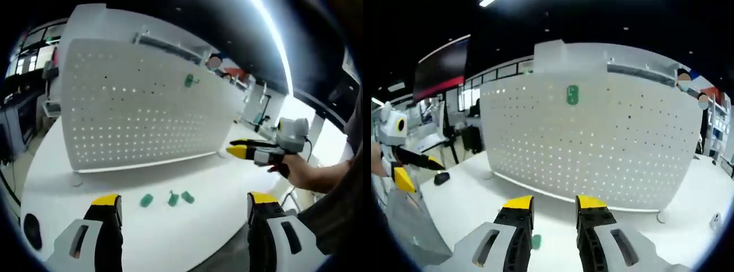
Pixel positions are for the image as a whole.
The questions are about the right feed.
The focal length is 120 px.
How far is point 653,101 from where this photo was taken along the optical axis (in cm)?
18.5

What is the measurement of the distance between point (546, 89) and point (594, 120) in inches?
5.34

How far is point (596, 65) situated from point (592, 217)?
9.502ft

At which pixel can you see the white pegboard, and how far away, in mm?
(598, 142), 263 mm

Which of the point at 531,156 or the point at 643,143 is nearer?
the point at 643,143

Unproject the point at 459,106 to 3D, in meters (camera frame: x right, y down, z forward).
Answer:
(-4.268, -1.512, 3.952)

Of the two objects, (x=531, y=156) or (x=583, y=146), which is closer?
(x=583, y=146)

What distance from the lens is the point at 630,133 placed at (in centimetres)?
22.8

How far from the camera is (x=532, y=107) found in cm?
29.9

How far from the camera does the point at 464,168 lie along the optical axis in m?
0.471

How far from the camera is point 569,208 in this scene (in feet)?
1.066

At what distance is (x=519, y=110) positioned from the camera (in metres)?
0.316

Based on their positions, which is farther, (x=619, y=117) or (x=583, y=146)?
(x=583, y=146)

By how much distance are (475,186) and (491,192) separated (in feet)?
0.294

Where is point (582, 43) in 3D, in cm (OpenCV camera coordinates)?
(66.5, -228.4, 211.6)

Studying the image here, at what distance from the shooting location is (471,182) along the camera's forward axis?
39.2cm

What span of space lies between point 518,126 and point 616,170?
0.955 feet

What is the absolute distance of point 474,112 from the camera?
2.392 metres
